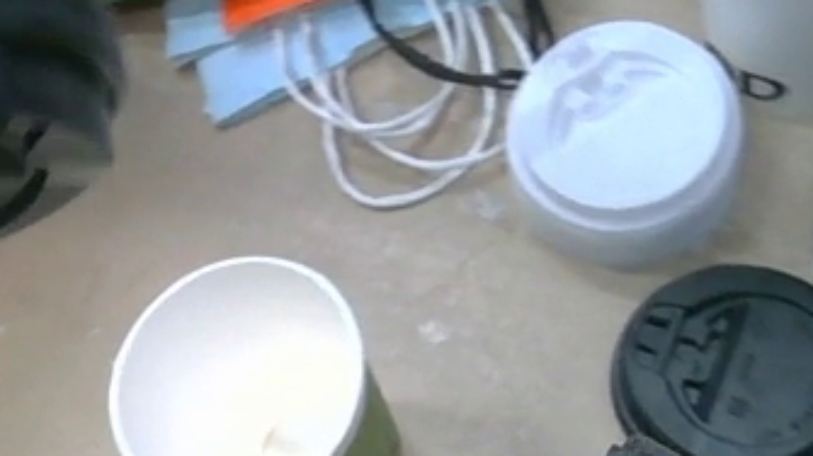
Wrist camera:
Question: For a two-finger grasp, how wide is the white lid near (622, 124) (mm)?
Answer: 81

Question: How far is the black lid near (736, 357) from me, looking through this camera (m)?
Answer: 0.386

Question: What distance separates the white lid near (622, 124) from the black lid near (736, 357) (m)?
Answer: 0.098

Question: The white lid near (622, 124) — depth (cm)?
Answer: 40.5

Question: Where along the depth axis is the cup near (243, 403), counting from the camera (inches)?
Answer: 15.4

